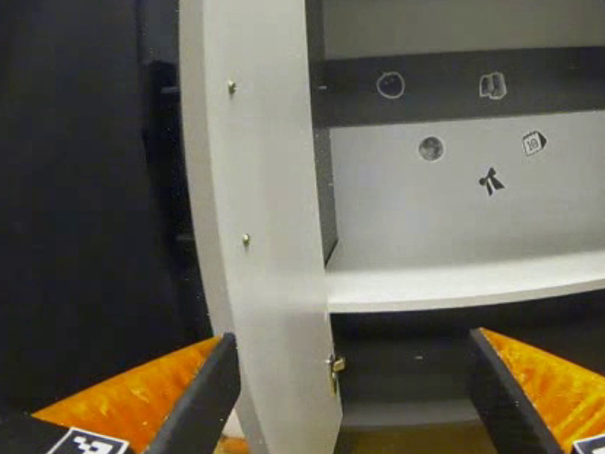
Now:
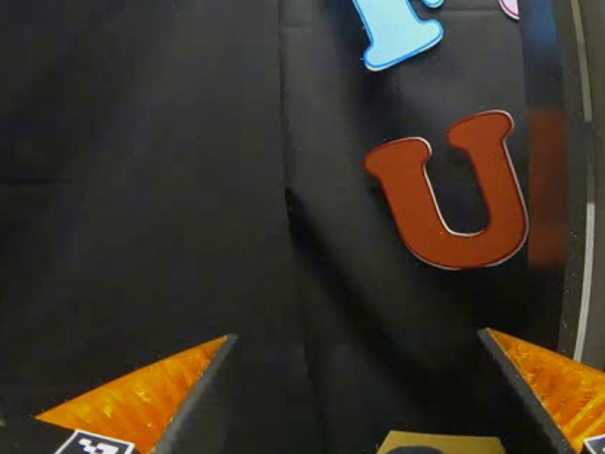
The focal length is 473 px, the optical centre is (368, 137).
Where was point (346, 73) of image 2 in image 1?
hidden
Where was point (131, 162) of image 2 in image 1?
[11, 116]
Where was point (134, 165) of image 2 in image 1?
[13, 118]
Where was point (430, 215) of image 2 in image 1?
hidden
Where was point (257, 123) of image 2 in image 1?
[116, 80]
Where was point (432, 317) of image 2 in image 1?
hidden
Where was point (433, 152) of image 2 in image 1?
hidden
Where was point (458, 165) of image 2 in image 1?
hidden
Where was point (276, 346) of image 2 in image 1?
[145, 277]
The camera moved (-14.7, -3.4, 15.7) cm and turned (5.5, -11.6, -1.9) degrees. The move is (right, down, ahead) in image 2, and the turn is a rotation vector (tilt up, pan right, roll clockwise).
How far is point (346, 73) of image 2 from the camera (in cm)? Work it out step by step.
Match in image 1: hidden, so can't triangulate
Depth by eye ≈ 101.2 cm
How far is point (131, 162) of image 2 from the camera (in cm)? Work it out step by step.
Match in image 1: (11, 116)
Lens distortion: too large to triangulate
Depth by eye ≈ 64.1 cm
